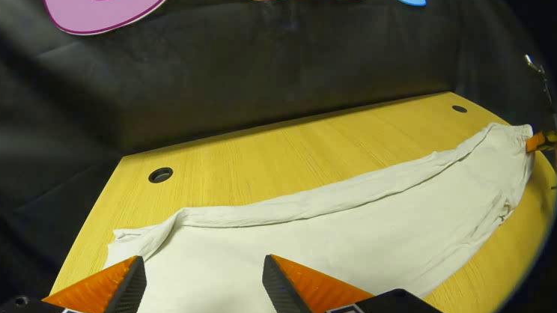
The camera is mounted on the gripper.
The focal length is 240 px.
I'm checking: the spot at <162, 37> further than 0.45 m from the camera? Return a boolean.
False
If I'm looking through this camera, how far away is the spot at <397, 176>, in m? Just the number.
0.359
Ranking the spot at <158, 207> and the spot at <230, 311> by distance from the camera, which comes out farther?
spot at <158, 207>
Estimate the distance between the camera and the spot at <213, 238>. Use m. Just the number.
0.286
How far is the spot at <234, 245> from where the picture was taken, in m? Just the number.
0.275
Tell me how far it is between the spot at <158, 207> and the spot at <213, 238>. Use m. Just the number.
0.143
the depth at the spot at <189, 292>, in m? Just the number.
0.210
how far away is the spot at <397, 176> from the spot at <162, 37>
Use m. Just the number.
0.473
